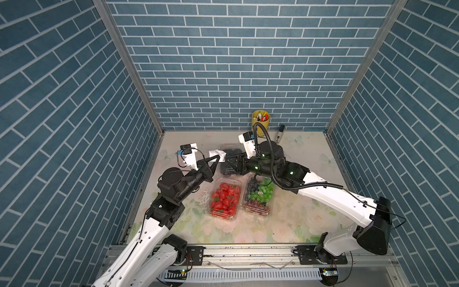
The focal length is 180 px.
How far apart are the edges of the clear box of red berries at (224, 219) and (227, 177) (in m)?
0.223
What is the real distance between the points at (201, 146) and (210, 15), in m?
0.695
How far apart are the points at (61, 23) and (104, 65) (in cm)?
19.5
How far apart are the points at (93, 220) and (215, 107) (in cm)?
81.3
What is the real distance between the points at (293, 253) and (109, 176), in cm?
87.1
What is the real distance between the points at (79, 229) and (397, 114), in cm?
130.6
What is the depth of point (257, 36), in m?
0.812
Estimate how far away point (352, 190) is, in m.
1.010
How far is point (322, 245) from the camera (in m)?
0.646
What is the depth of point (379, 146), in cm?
82.8
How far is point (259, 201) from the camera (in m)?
0.853
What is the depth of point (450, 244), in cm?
55.7
